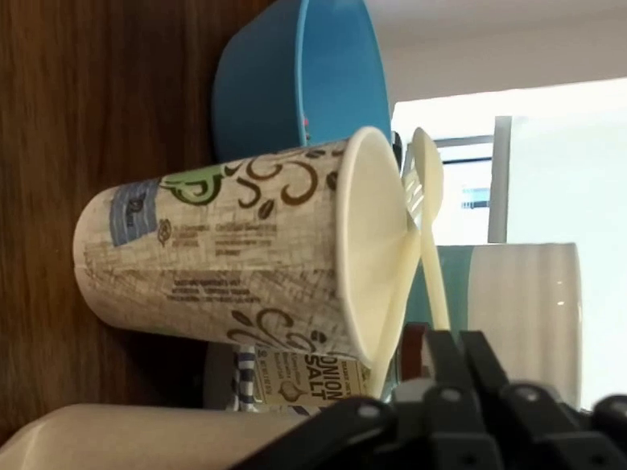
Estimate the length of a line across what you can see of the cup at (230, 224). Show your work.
Real size ≈ 12.7 cm
Opposite edges: (88, 204), (400, 250)
Size in pixels = √((400 − 88)² + (250 − 204)²) = 315 px
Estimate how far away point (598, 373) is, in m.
1.173
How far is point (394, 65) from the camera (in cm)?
177.7
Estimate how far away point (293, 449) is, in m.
0.107
